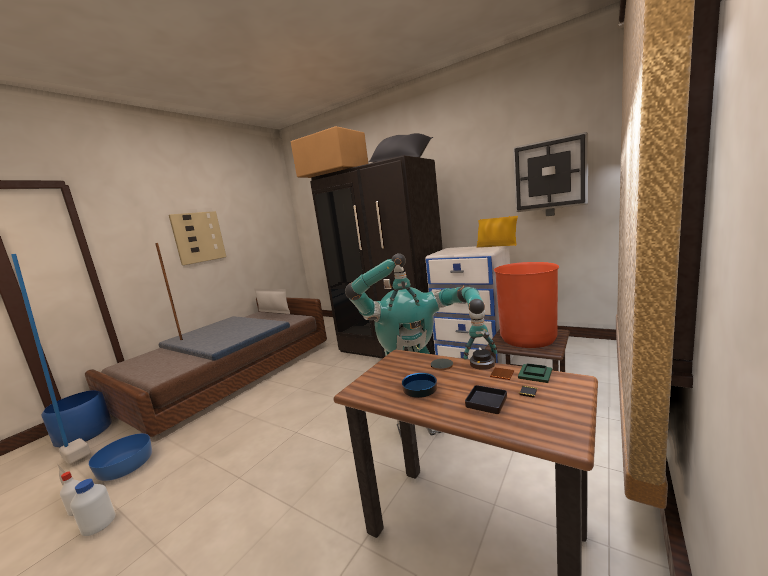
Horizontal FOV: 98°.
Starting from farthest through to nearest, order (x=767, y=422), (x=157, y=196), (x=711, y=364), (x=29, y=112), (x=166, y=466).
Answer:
(x=157, y=196), (x=29, y=112), (x=166, y=466), (x=711, y=364), (x=767, y=422)

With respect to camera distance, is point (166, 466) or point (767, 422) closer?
point (767, 422)

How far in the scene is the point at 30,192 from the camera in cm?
294.2

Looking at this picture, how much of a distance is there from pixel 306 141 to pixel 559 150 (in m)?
2.41

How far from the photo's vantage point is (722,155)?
976mm

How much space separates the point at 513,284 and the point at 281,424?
2095 mm

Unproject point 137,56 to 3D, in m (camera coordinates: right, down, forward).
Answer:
(-1.955, -1.836, 2.658)

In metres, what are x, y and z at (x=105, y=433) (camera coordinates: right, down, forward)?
(-2.425, 1.267, 2.917)

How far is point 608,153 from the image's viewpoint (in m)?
3.07

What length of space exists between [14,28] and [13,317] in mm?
2181

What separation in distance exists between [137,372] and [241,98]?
3.06 meters

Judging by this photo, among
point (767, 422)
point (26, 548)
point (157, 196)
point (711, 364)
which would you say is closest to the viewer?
point (767, 422)

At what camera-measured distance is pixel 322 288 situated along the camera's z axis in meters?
5.50

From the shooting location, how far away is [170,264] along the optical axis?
12.774 feet

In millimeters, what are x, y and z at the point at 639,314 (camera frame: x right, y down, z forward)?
(947, 98, 1242)

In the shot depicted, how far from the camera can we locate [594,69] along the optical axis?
297.4cm

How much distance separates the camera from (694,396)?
1.24 m

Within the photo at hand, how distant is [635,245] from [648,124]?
0.41 m

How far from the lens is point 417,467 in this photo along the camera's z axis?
198.4 cm

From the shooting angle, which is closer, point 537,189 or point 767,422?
point 767,422

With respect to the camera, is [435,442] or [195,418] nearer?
[435,442]

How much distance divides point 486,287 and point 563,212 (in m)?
1.34

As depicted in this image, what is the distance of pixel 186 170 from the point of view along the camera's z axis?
4028 mm
